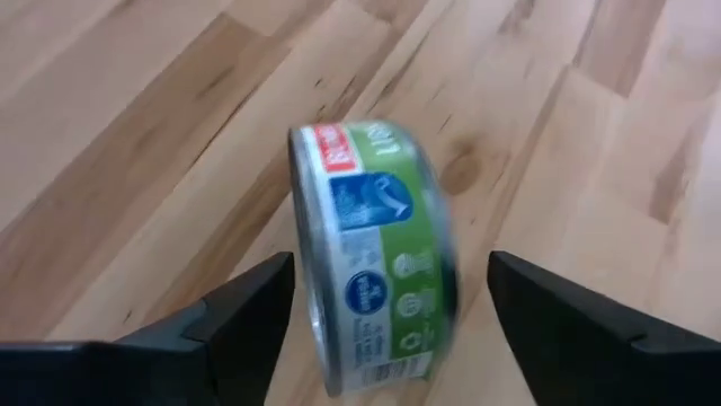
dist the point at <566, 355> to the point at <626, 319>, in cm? It's about 1.4 centimeters.
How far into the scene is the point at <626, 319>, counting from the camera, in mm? Somewhere near 65 millimeters.
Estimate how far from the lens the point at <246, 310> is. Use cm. About 7.1 centimeters from the camera.
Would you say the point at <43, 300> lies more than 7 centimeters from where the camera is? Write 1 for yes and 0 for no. 1
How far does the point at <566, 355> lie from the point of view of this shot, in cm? It's about 7.3 centimeters away.
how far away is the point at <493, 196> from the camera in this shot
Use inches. It's 7.2 inches away.
